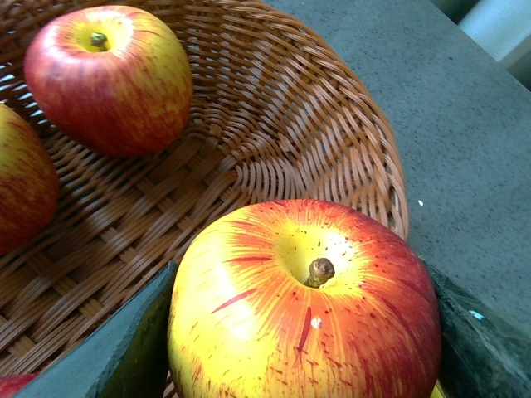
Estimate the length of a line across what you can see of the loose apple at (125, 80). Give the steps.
Actual span ≈ 6.9 cm
Opposite edges: (28, 88), (190, 75)
Apparent span = √((190 - 28)² + (88 - 75)²) = 163 px
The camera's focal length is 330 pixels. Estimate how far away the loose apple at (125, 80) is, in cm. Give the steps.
Depth = focal length · actual span / apparent span = 330 · 6.9 / 163 = 14.0 cm
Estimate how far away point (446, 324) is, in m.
0.08
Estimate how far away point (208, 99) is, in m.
0.22
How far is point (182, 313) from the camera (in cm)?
7.4
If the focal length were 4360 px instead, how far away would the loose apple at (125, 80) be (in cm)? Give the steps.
Depth = focal length · actual span / apparent span = 4360 · 6.9 / 163 = 184.6 cm
